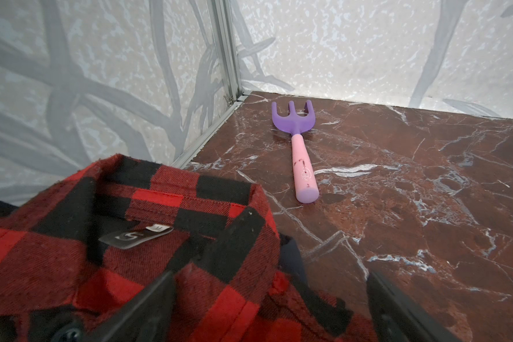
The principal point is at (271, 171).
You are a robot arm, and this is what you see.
Operator: What is the position of the pink handle expressed in the camera frame? Axes: x right, y down, z forward. Answer in millimetres.
Robot: (38, 3, 223)
